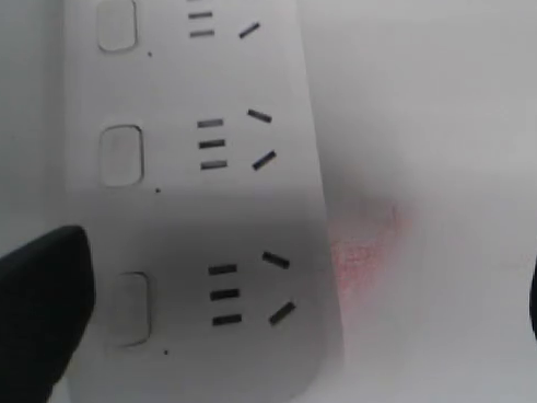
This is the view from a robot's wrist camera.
<question>Determine whether the power strip at column 243, row 233 is within 24 mm of the end-effector fingertips. (yes/no)</question>
<answer>No.</answer>
<question>The gripper tips — how far from the faint red glow at column 362, row 249? In millimetres, please. Number only.</question>
<answer>65</answer>
